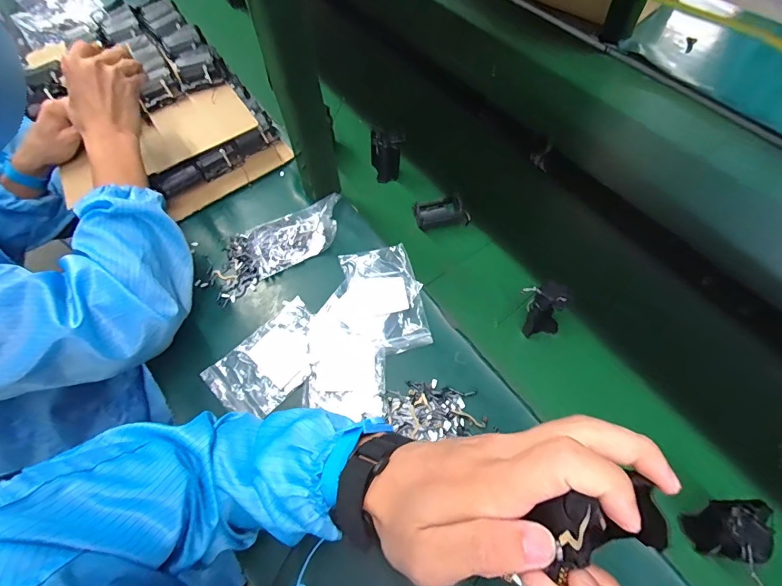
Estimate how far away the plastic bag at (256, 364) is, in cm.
51.5
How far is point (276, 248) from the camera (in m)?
0.572
